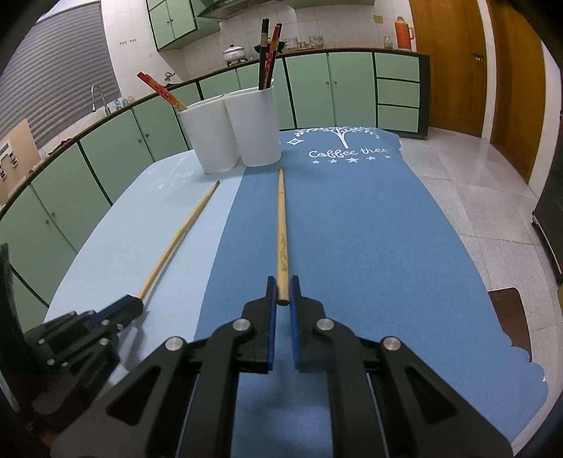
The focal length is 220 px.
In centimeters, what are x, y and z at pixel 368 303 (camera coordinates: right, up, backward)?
(6.4, -5.4, -14.6)

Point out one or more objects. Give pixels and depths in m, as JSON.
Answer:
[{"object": "dark blue mat", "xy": [369, 229], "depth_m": 0.200}]

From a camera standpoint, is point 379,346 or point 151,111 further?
point 151,111

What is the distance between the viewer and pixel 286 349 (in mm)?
132

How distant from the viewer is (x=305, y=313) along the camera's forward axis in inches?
3.48

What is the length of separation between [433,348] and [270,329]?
122mm

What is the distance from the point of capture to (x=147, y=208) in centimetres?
31.8

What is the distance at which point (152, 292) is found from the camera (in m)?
0.186

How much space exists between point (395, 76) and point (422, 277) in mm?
1819

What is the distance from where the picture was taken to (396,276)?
158 mm

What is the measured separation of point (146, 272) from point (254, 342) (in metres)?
0.197

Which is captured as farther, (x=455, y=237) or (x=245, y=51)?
(x=245, y=51)

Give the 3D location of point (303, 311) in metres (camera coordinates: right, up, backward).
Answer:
(0.009, -0.036, -0.090)

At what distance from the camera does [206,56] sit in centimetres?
191.2

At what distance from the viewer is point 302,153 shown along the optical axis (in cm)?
34.7

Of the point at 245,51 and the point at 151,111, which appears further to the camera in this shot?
the point at 245,51

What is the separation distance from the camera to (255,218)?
0.795ft

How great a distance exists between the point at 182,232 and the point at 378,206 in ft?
0.751
